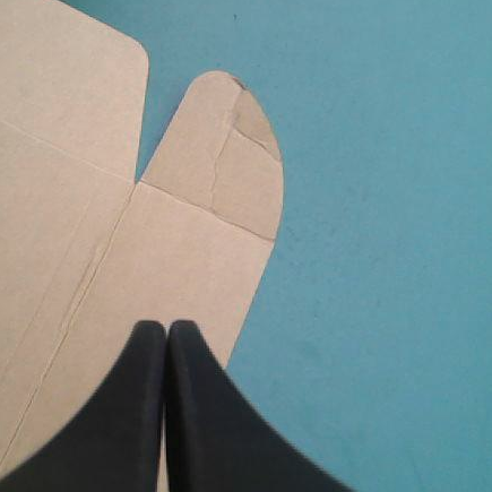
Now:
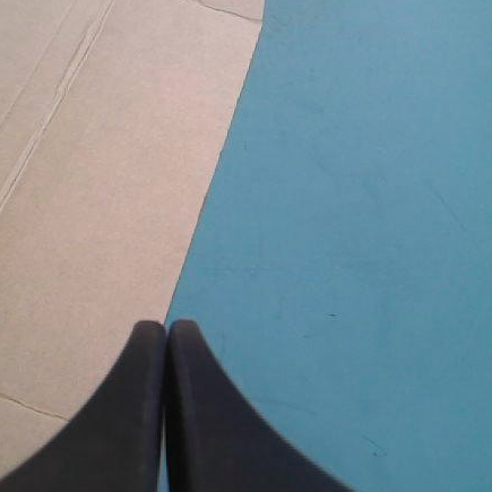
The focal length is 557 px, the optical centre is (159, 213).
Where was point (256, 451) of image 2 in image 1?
on the gripper
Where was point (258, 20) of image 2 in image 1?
[270, 240]
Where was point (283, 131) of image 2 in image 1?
[274, 383]
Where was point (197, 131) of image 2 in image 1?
hidden
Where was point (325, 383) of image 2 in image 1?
out of view
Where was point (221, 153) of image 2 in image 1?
hidden
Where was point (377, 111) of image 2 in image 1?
[373, 359]
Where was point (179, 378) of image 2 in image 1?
on the gripper
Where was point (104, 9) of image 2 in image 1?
[115, 221]
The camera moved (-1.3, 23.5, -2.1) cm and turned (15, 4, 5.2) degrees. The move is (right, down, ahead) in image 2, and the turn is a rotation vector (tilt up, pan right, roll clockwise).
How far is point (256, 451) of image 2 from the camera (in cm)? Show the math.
Same point in image 1: it moves with the camera, so can't triangulate
Depth ≈ 7.3 cm
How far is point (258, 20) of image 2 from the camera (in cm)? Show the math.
Same point in image 1: (270, 240)
Lens distortion: small
Without the rotation = (270, 240) rotated by (-15, -4, -5.2) degrees = (243, 381)
Shift in y = 381 - 20 = 361 px
Pixels from centre = 381 - 213 = 168 px
Depth = (focal length * move down - pixels from centre * move ahead) / shift = (557 * 23.5 - 168 * (-2.1)) / 361 = (13089.5 - (-352.8)) / 361 = 13442.3 / 361 = 37.2 cm
